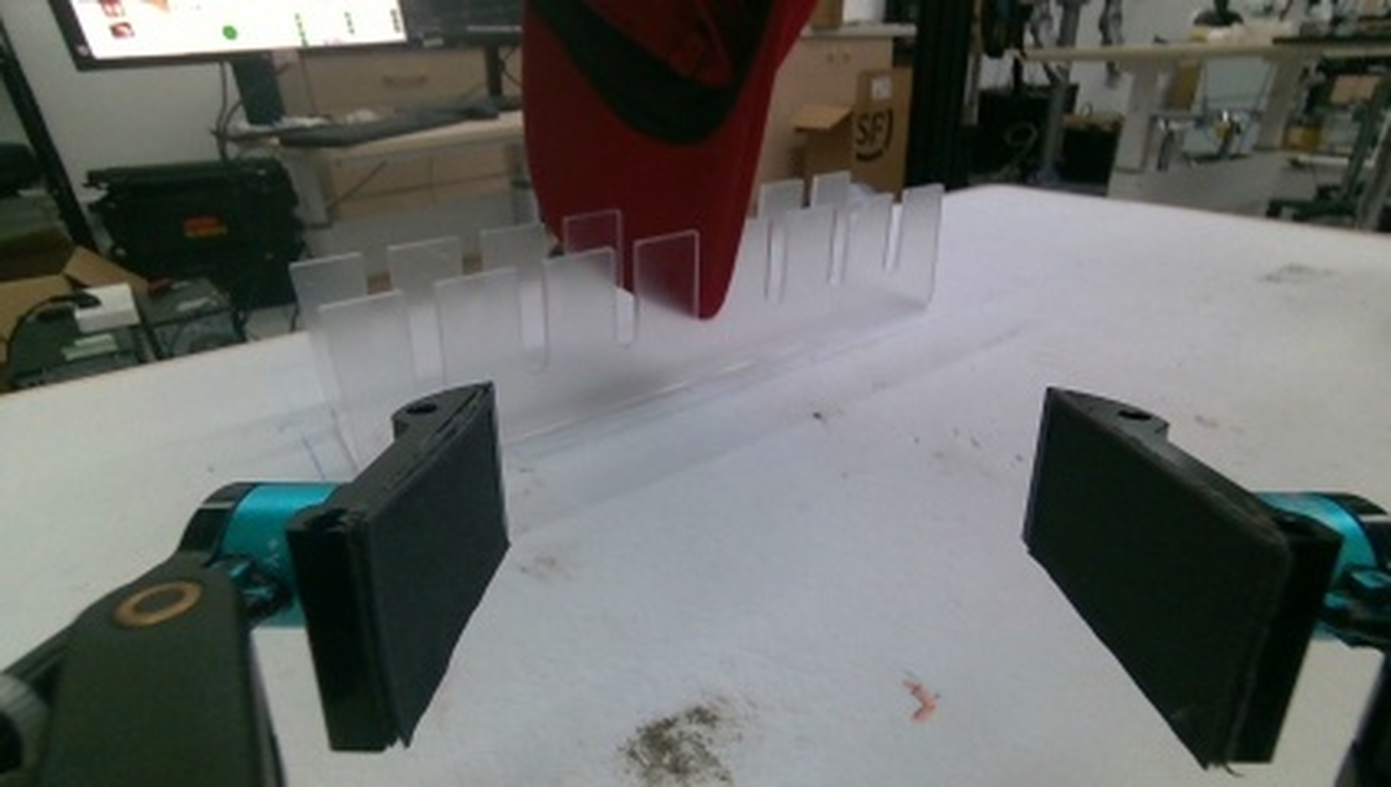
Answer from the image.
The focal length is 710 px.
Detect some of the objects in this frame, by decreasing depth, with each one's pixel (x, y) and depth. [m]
1. cardboard box: [1349, 90], 3.637 m
2. cardboard box: [867, 139], 2.860 m
3. black plastic crate: [234, 224], 2.335 m
4. cardboard box: [27, 283], 1.858 m
5. black keyboard: [319, 136], 1.325 m
6. clear acrylic rack: [562, 342], 0.271 m

